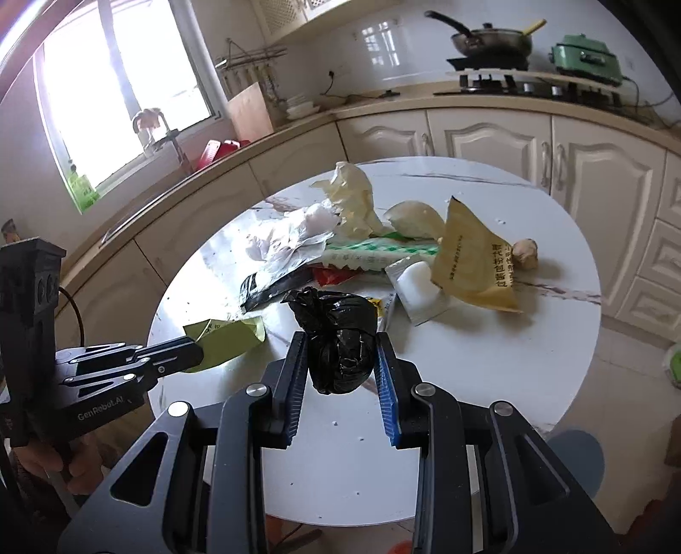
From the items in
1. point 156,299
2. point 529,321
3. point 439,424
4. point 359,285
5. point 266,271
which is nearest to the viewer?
point 439,424

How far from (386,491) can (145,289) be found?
76.1cm

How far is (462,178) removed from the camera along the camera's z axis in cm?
32.9

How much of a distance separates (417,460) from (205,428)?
0.101 metres

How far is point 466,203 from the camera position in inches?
10.92

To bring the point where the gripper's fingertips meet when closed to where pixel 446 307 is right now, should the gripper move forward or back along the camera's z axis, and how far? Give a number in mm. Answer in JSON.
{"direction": "forward", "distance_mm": 45}

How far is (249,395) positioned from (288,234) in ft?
0.629

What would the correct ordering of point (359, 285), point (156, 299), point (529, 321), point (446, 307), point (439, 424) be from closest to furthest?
point (439, 424) < point (529, 321) < point (446, 307) < point (359, 285) < point (156, 299)

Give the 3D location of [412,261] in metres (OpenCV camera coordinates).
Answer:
(0.053, -0.010, 0.183)

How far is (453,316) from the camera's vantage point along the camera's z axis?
0.167m

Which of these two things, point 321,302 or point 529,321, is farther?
point 529,321

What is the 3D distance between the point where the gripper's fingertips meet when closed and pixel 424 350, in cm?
6.1

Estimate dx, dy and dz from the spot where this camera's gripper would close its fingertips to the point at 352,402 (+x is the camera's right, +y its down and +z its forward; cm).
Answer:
(0.7, 3.9, 1.4)

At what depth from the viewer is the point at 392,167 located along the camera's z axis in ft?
1.425

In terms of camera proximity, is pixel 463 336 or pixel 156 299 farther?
pixel 156 299

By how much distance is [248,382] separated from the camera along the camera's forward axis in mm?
177

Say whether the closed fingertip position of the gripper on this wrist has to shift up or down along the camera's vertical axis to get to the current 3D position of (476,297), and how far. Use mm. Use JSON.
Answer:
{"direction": "up", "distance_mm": 22}

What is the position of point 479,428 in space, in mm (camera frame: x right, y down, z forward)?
(43, 46, 61)

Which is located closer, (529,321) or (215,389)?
(529,321)

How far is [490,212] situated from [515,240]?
59mm

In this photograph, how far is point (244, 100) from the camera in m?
0.850

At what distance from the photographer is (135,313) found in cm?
58.4

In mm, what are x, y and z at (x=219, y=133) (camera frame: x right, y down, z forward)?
(-591, -705, 1071)

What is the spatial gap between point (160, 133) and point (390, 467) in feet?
4.114

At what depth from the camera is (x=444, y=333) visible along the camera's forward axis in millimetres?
159

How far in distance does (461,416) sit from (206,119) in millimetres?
1496

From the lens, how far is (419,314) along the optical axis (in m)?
0.173
